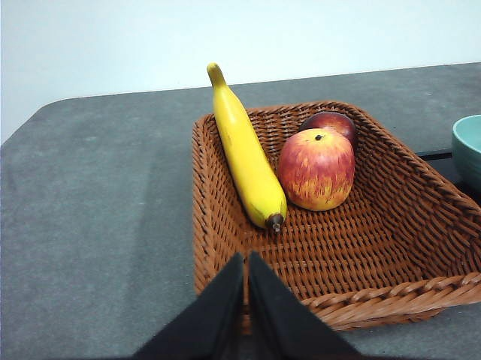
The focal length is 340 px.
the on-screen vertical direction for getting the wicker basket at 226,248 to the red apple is up
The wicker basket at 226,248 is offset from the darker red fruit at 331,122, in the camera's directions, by 10.2cm left, 11.0cm down and 10.1cm back.
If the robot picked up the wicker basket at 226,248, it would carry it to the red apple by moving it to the right in the frame.
